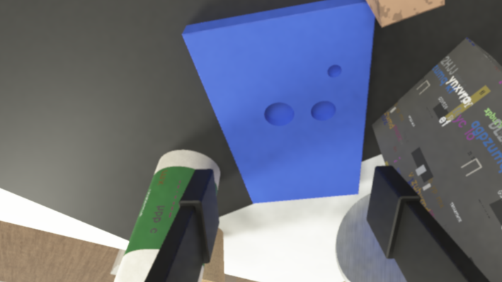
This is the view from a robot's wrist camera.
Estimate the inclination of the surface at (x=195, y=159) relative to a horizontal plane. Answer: 90°
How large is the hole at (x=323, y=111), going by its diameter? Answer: 14 mm
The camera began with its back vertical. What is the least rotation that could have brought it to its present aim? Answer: 45°
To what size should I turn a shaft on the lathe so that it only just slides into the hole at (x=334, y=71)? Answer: 7 mm
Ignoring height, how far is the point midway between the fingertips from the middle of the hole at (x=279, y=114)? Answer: 9 mm
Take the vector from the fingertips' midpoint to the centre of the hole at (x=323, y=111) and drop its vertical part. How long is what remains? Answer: 20 mm
